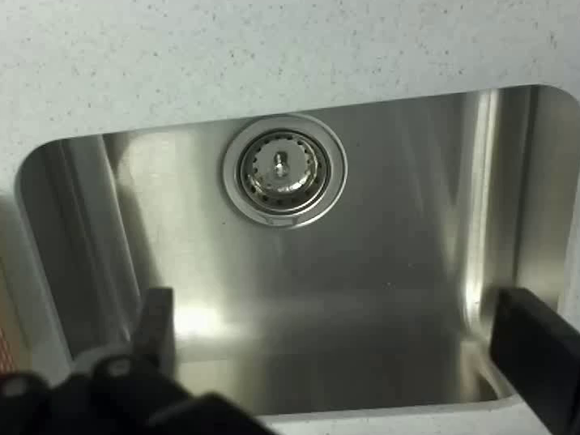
Prompt: What depth does the camera see the sink at pixel (407,263) at in centimeters?
Response: ~57.4 centimeters

Prompt: Depth of point (34,170) from the viewer in centimeters?
Response: ~40.9 centimeters

Prompt: Is the camera more than 20 centimeters away from point (361,51)? Return a boolean.
Response: true

Prompt: From this vantage point, how far off is point (577,349) in centimeters?
Response: ~13.4 centimeters

